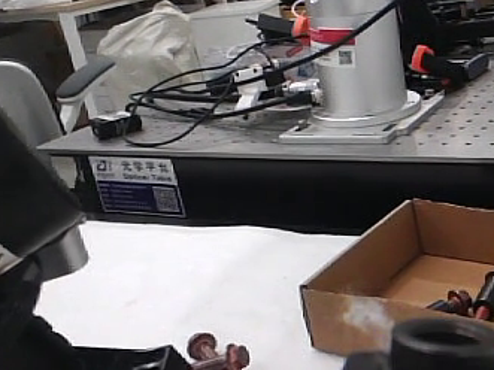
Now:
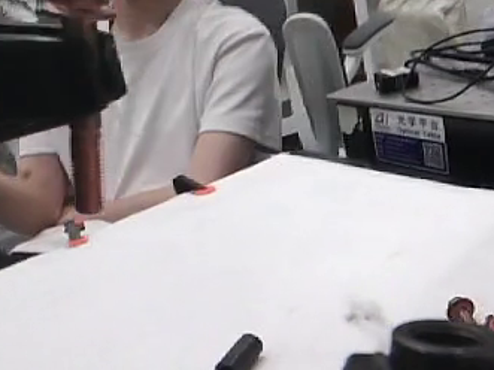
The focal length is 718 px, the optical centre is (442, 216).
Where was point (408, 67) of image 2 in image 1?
[128, 111]
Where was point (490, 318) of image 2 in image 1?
[230, 347]
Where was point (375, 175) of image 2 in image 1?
[103, 226]
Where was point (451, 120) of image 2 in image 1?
[180, 161]
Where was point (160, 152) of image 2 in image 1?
out of view
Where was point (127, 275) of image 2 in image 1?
out of view
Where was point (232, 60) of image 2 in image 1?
out of view
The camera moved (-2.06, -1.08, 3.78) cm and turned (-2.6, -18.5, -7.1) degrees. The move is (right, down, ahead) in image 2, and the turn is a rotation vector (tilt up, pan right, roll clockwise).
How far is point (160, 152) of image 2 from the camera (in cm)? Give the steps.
In image 1: out of view, so can't triangulate
Depth ~ 109.4 cm
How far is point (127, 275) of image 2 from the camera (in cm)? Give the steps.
In image 1: out of view, so can't triangulate
Depth ~ 64.9 cm
